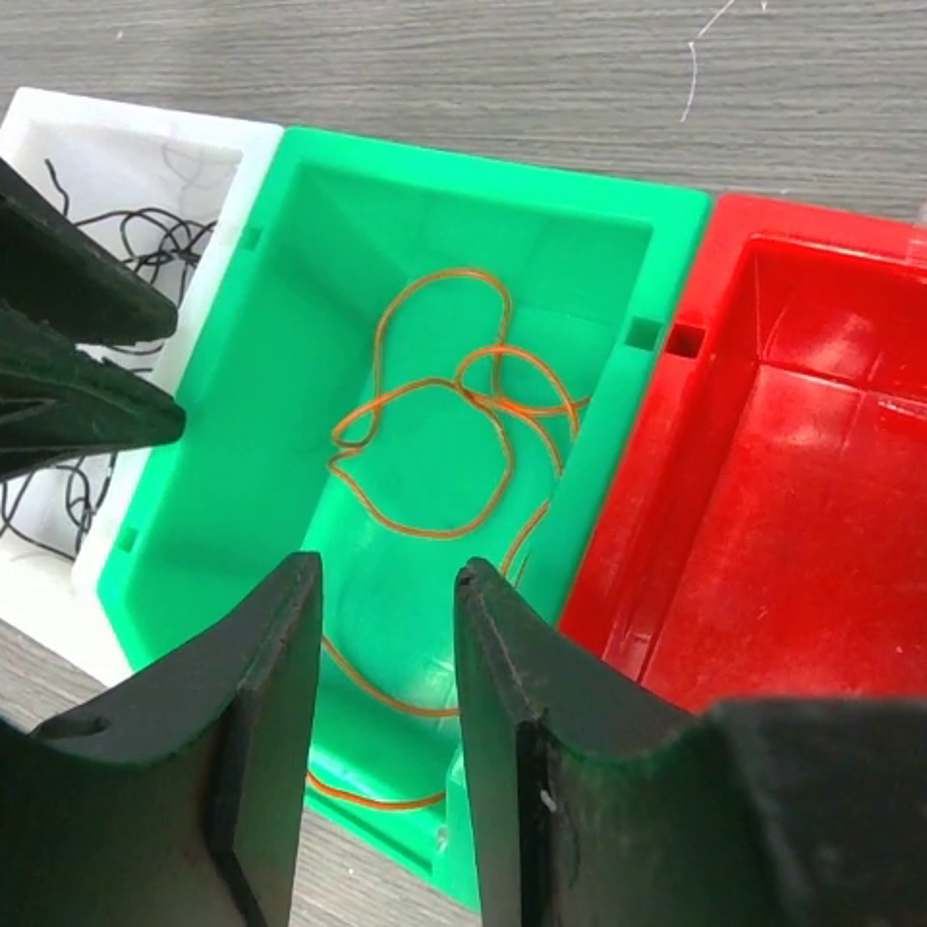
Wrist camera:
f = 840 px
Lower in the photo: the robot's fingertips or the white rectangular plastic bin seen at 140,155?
the robot's fingertips
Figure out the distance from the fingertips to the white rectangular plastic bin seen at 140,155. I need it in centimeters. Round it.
approximately 19 cm
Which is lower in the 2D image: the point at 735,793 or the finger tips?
the point at 735,793
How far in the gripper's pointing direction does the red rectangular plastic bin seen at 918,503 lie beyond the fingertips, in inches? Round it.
approximately 2 in
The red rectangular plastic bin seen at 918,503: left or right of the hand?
right
